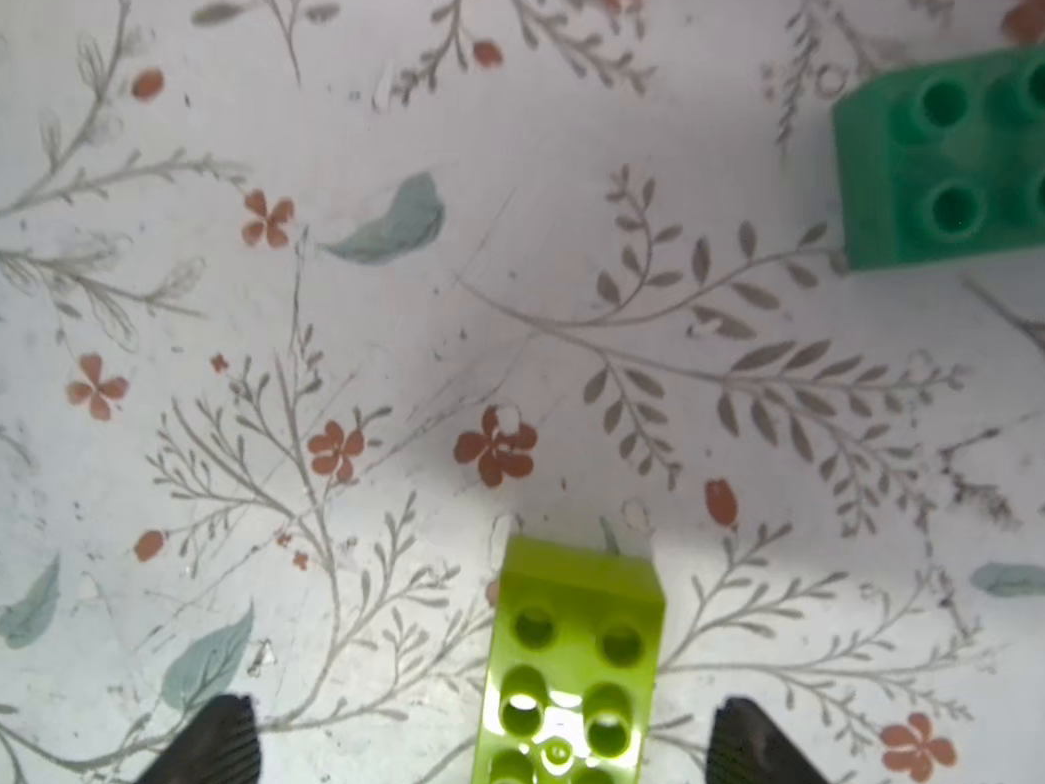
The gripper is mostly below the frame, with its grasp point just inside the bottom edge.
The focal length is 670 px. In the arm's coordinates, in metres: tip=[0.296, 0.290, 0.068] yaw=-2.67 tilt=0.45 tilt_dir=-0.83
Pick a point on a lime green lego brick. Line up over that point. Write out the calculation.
Lime green lego brick: pixel (581, 606)
Where the gripper would land: (509, 638)
Gap right in the picture ≈ 0.014 m
Gap up in the picture ≈ 0.005 m
Picture right, in the arm's axes = (cos(yaw), sin(yaw)) = (cos(-2.67), sin(-2.67)) = (-0.891, -0.454)
Picture up, in the arm's axes = (-sin(yaw), cos(yaw)) = (0.454, -0.891)
Move = gap right × picture right + gap up × picture up = 0.014 × (-0.891, -0.454) + 0.005 × (0.454, -0.891) = (-0.010, -0.011) m
Target = tip + move = (0.296, 0.290) + (-0.010, -0.011) = (0.286, 0.279) m
Length of the move = √((-0.010)² + (-0.011)²) = 0.015 m
Lined up before moving (within 0.02 m)? 0.015 < 0.02, so yes
